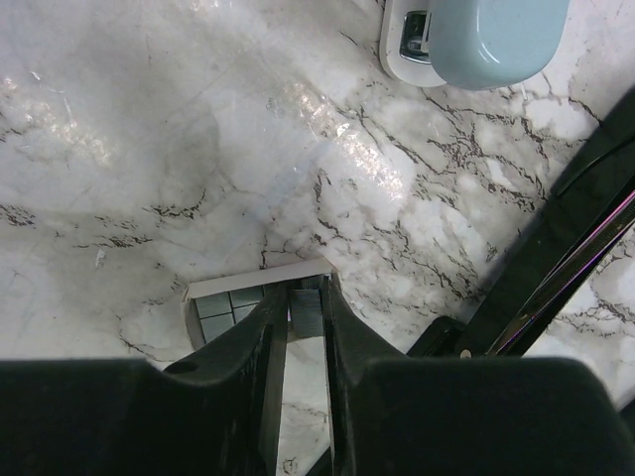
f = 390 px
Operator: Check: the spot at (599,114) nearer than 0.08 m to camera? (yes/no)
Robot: no
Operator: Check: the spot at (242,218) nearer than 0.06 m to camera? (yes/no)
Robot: no
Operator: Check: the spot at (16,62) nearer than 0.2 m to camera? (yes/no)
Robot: yes
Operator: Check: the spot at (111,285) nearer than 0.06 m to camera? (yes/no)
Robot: no
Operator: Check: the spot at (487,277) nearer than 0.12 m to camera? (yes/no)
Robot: no
